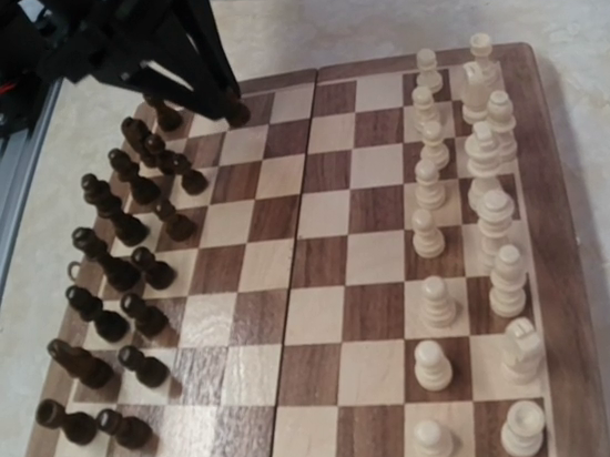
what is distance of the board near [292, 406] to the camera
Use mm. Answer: 251 millimeters.
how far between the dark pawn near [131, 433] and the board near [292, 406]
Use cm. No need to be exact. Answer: About 8 centimeters, straight-line.
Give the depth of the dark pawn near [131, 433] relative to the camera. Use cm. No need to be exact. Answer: The camera is 25 centimeters from the dark pawn near [131, 433].
